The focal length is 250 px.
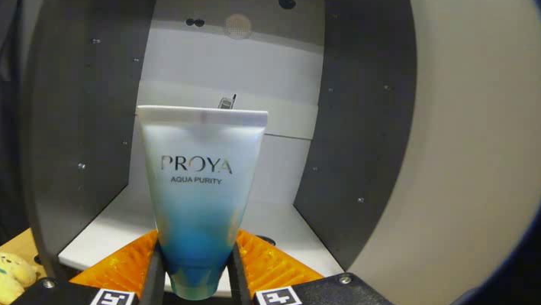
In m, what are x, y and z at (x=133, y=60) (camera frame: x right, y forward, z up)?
(-0.213, 0.330, 0.169)

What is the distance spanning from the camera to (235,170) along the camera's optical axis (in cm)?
8.9

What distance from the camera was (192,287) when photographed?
0.386ft

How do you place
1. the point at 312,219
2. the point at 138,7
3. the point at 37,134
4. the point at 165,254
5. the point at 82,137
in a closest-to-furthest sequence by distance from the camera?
the point at 165,254
the point at 37,134
the point at 82,137
the point at 138,7
the point at 312,219

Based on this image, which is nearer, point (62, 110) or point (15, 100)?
point (62, 110)

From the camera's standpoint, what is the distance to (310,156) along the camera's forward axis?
0.48 meters

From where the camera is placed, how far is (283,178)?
49.1cm

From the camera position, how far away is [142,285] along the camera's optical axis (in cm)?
7.8

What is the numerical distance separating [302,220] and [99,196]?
0.34 metres

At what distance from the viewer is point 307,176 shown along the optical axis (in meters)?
0.47

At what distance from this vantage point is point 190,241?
0.323 feet

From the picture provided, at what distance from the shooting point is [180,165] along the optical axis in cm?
8.2

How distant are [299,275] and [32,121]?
0.710 feet

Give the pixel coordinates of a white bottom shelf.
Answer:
[103, 234]

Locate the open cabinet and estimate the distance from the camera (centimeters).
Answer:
(88, 127), 22.9 centimeters

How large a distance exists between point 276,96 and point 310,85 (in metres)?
0.07

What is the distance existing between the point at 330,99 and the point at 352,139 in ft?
0.38

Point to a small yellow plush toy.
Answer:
[2, 278]

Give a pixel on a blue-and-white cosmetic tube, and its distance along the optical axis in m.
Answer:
[201,189], 0.087 m

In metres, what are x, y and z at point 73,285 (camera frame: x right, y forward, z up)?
(-0.063, 0.057, -0.060)

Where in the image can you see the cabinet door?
(468, 142)

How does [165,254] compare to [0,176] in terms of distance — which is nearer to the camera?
[165,254]
